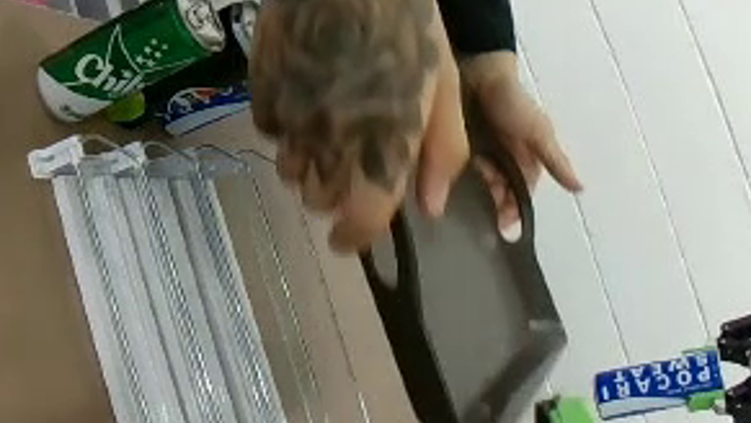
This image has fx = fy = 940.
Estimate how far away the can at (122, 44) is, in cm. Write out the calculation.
True size ~ 4.9 cm
Edges: (109, 20), (145, 86)
Apparent size = sqrt((145 - 109)**2 + (86 - 20)**2) = 75 px
Distance = focal length * true size / apparent size = 940 * 4.9 / 75 = 61.4 cm
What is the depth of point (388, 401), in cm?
100.3
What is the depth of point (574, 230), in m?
2.054
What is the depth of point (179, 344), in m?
0.669
